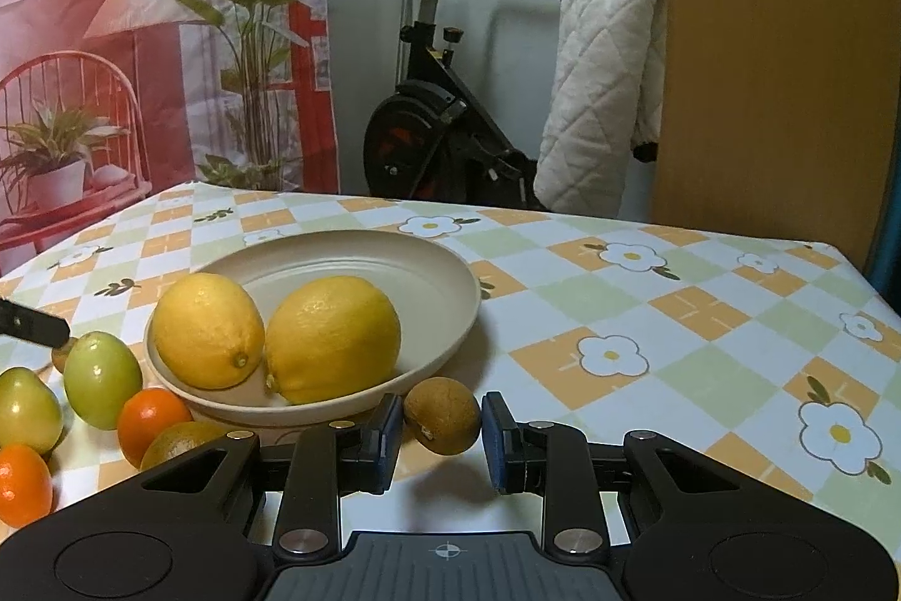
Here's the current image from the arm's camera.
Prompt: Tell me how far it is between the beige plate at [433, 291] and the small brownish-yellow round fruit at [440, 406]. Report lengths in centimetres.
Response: 16.4 centimetres

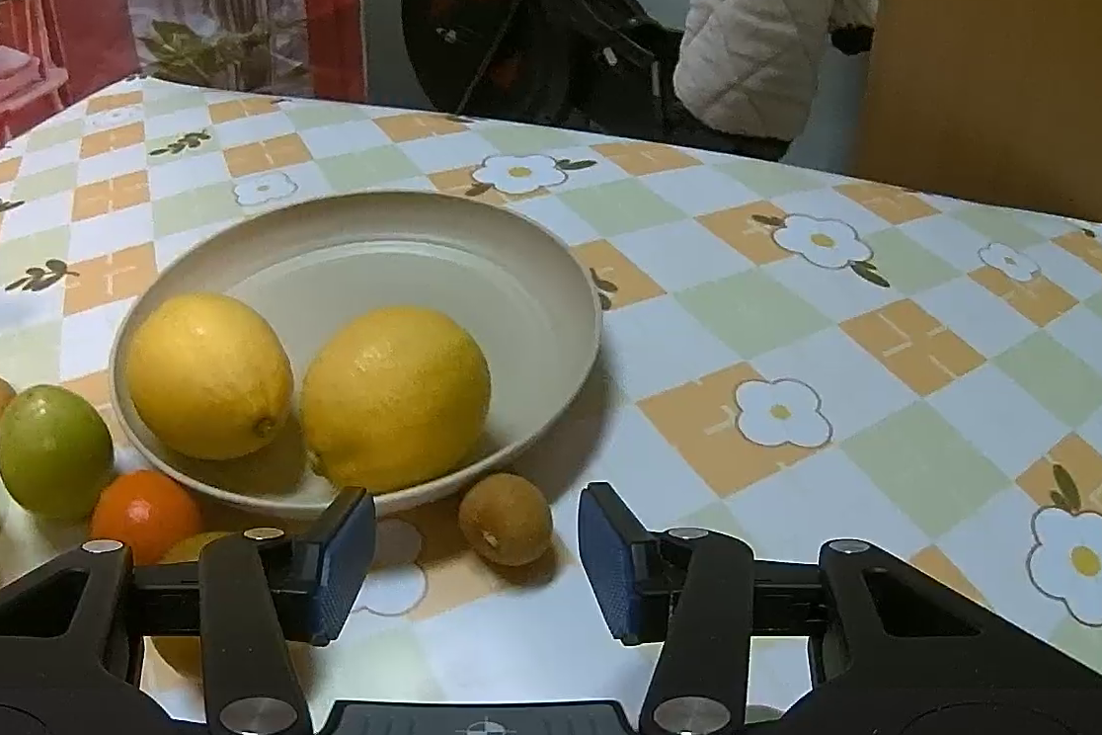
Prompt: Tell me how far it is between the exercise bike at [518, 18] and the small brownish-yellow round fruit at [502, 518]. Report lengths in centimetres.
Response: 117.0 centimetres

